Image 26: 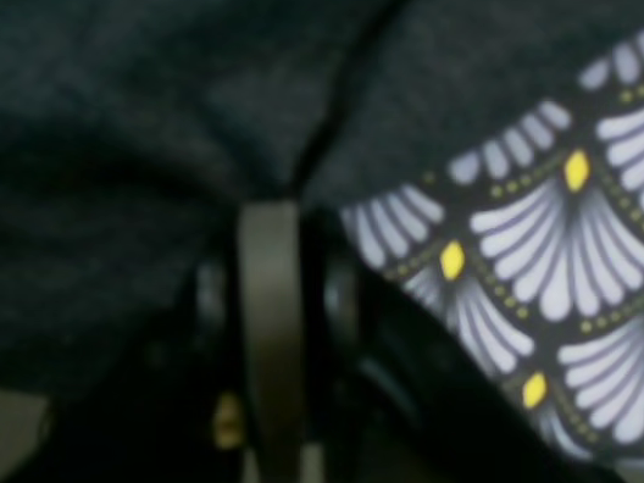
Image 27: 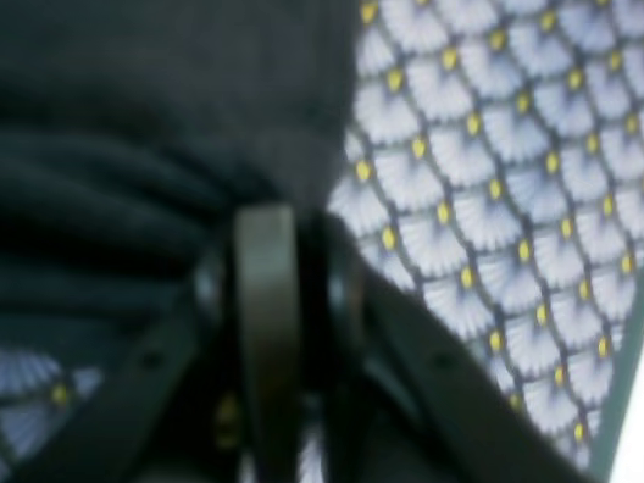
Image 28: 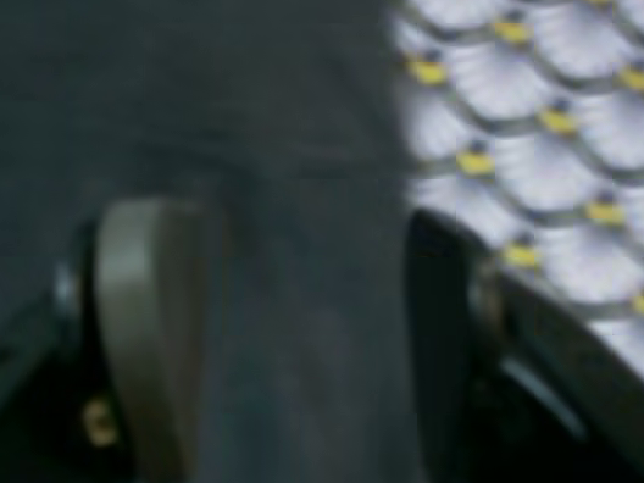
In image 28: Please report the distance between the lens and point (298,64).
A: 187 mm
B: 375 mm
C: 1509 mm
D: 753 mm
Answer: A: 187 mm
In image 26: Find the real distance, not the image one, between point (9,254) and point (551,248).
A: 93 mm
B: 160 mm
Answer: A: 93 mm
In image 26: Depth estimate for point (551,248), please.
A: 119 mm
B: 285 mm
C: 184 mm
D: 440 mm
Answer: A: 119 mm
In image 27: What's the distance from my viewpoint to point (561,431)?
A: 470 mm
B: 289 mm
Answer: B: 289 mm
